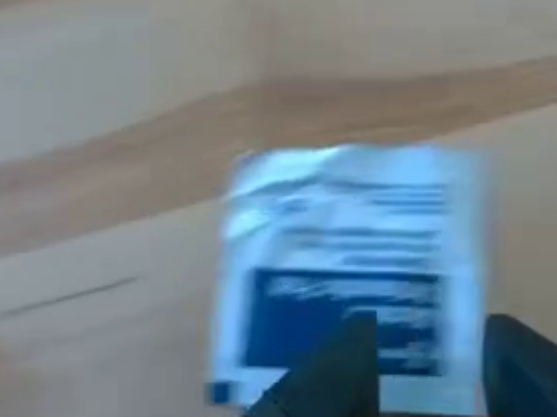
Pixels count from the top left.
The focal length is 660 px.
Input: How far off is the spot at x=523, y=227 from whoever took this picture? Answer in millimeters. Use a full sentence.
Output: The spot at x=523, y=227 is at a depth of 122 mm.
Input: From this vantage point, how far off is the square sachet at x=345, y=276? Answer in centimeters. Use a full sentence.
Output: The z-distance from the camera to the square sachet at x=345, y=276 is 12.5 cm.
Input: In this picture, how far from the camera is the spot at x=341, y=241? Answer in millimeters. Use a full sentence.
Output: From the lens, the spot at x=341, y=241 is about 128 mm away.
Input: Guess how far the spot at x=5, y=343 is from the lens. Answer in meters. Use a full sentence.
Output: The range from the camera to the spot at x=5, y=343 is 0.134 m.
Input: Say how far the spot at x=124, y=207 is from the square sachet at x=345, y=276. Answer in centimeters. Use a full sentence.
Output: distance from the spot at x=124, y=207 to the square sachet at x=345, y=276 is roughly 4.7 cm
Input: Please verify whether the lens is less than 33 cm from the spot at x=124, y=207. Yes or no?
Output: yes
